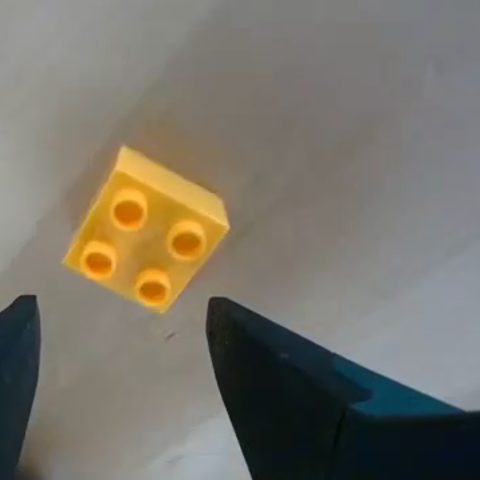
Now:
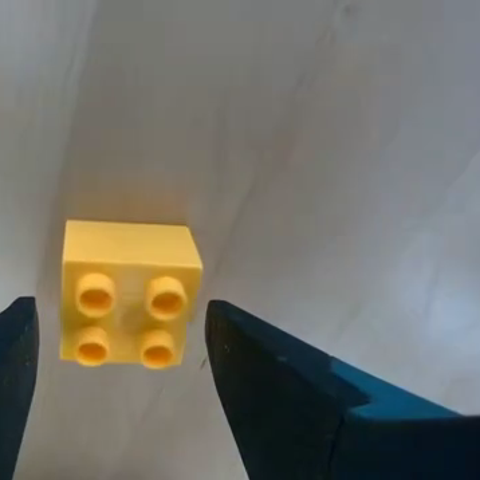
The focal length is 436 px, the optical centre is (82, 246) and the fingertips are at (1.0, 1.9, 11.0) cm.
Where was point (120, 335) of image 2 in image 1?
[126, 263]
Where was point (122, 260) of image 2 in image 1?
[163, 190]
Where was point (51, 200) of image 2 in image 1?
[115, 124]
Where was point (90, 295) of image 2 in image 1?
[124, 208]
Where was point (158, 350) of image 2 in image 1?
[156, 288]
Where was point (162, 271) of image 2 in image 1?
[193, 216]
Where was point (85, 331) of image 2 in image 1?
[99, 243]
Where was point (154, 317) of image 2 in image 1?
[169, 253]
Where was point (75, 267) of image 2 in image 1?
[122, 178]
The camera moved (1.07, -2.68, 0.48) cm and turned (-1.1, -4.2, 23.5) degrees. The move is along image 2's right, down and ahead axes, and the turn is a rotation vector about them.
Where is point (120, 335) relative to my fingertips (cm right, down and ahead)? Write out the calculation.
In image 1: (126, 263)
Lens distortion: small
Without the rotation = (126, 263) rotated by (1.1, 4.2, -23.5) degrees = (159, 229)
Parallax in y = 229 - 335 = -106 px
Pixels from centre = 229 - 246 = -17 px
Depth = (focal length · move down - pixels from centre · move ahead) / parallax = (436 · (-2.68) - (-17) · 0.48) / (-106) = (-1168.48 - (-8.16)) / (-106) = -1160.32 / (-106) = 10.9 cm
Right of the camera = (x - centre x) · depth / focal length = (120 - 82) · 10.9 / 436 = 0.9 cm
Down from the camera = (y - centre y) · depth / focal length = (335 - 246) · 10.9 / 436 = 2.2 cm
From the fingertips = (right, down, depth) - fingertips = (0.9, 2.2, 10.9) - (1.0, 1.9, 11.0) = (-0.1, 0.3, -0.1) cm
Is that point where the fingertips would close? yes
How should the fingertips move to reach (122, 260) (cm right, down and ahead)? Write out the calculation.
In image 1: (163, 190)
Lens distortion: small
Without the rotation = (163, 190) rotated by (1.1, 4.2, -23.5) degrees = (164, 146)
Parallax in y = 146 - 260 = -114 px
Pixels from centre = 146 - 246 = -100 px
Depth = (focal length · move down - pixels from centre · move ahead) / parallax = (436 · (-2.68) - (-100) · 0.48) / (-114) = (-1168.48 - (-48)) / (-114) = -1120.48 / (-114) = 9.8 cm
Right of the camera = (x - centre x) · depth / focal length = (122 - 82) · 9.8 / 436 = 0.9 cm
Down from the camera = (y - centre y) · depth / focal length = (260 - 246) · 9.8 / 436 = 0.3 cm
From the fingertips = (right, down, depth) - fingertips = (0.9, 0.3, 9.8) - (1.0, 1.9, 11.0) = (-0.1, -1.6, -1.2) cm
Is that point where the fingertips would close? no
